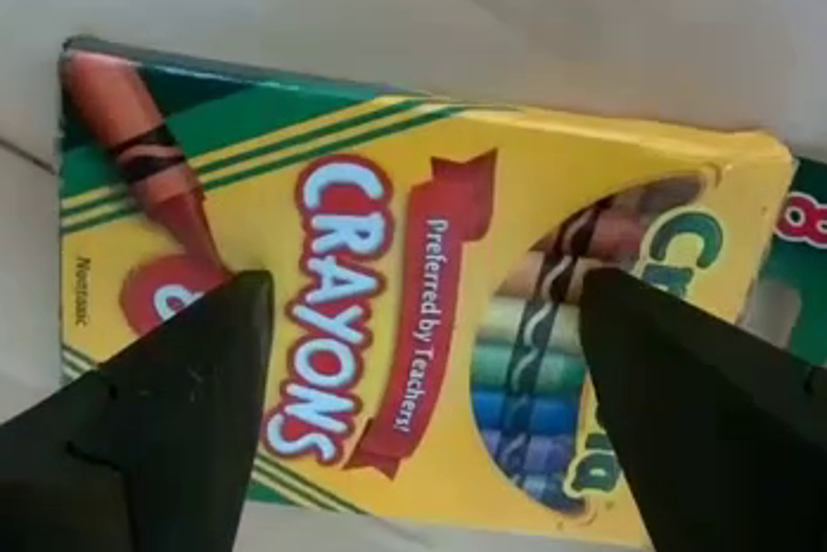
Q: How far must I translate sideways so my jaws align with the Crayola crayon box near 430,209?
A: left 0.3 centimetres
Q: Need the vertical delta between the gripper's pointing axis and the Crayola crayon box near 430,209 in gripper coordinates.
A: up 1.8 centimetres
